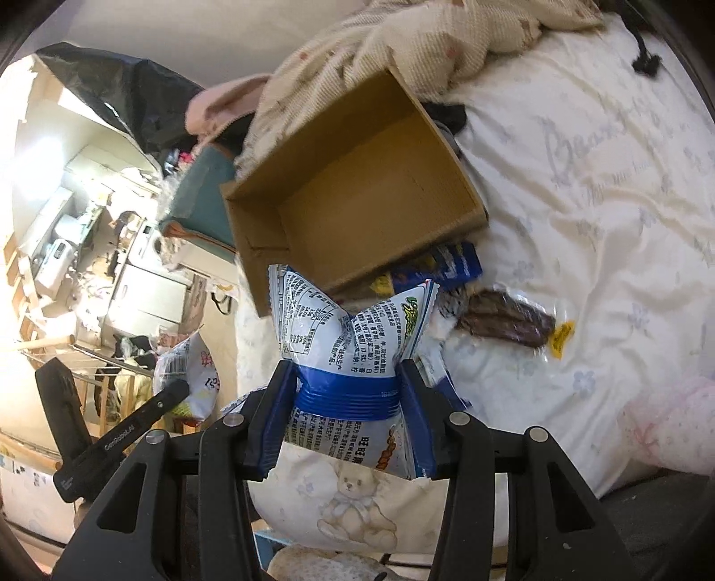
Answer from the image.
Could you work out the distance between the blue-and-white snack bag at (354,339) and the dark blue pack at (452,266) (inches)? -> 6.6 inches
Could you work out the distance between pixel (476,334) and the cardboard box at (357,196) (inches)? -> 9.2 inches
Could you work out the distance between pixel (246,178) and pixel (506,453) (inches)? -> 14.8 inches
